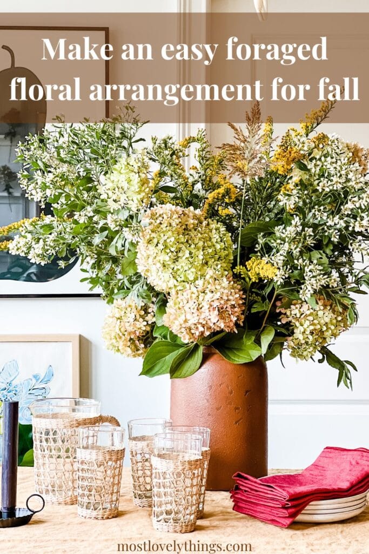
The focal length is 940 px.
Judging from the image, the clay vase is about 0.25 meters long.
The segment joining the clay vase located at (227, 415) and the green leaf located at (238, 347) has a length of 0.12 meters.
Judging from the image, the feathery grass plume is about 0.13 meters long.
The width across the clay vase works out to 0.17 meters.
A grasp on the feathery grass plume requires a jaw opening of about 0.08 meters.
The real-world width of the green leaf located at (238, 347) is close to 0.06 meters.
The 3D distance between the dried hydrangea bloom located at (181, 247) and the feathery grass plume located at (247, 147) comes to 0.22 meters.
